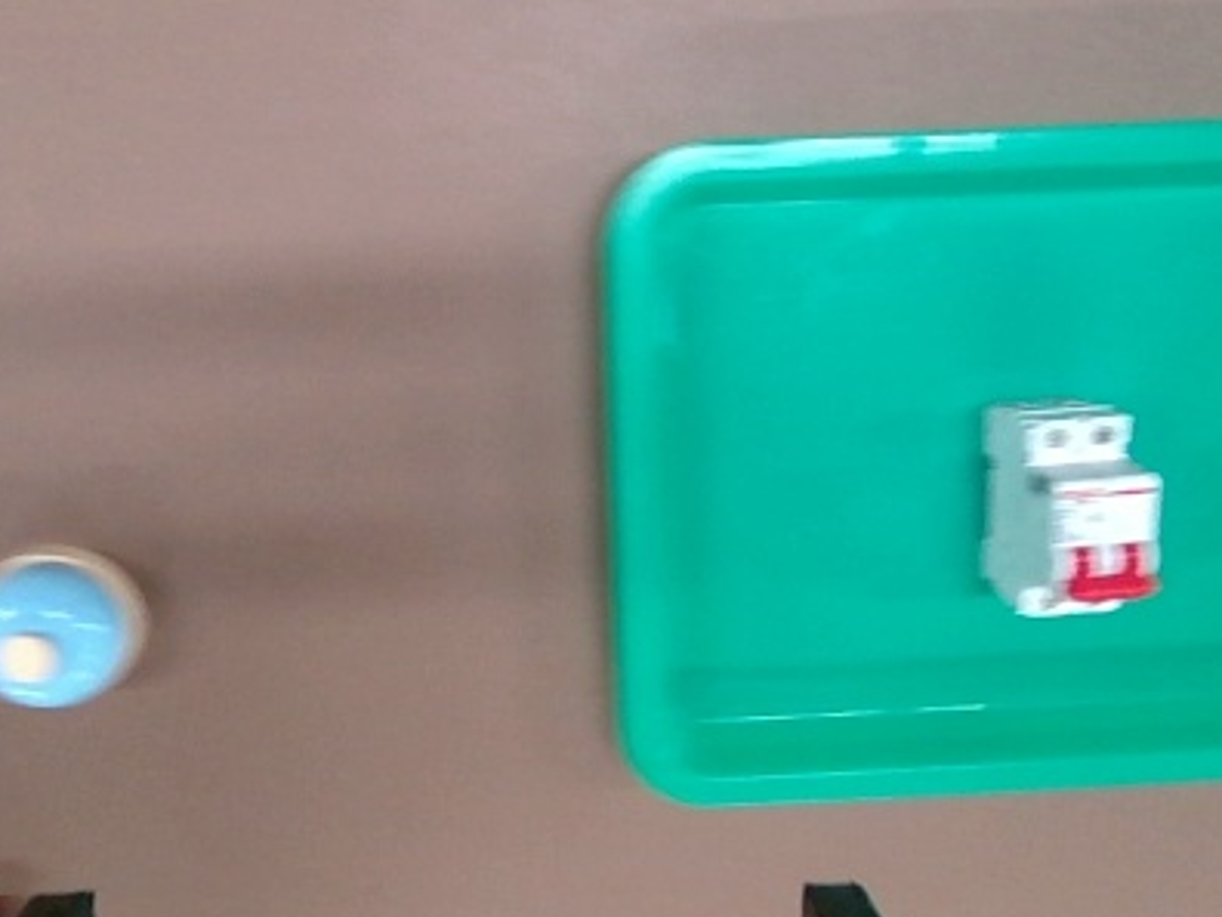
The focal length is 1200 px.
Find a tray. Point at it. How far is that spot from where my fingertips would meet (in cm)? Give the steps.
Where the fingertips would meet: at (450, 909), depth ≈ 16.4 cm
Tray: at (1013, 764), depth ≈ 49.5 cm
Forward = object depth - fingertip depth = 49.5 - 16.4 = 33.1 cm
Right of the fingertips ≈ 21.3 cm
Down from the fingertips ≈ 6.1 cm
Total distance = sqrt(forward^2 + right^2 + down^2) = sqrt(33.1^2 + 21.3^2 + 6.1^2) = 39.8 cm
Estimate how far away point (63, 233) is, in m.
0.454
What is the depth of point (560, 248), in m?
0.459
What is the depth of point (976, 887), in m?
0.538
